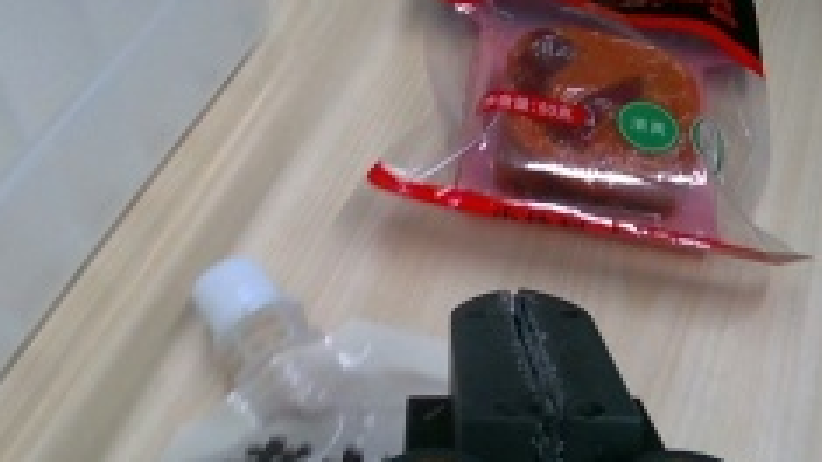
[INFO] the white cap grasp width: 1.6 cm
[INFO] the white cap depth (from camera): 16.9 cm
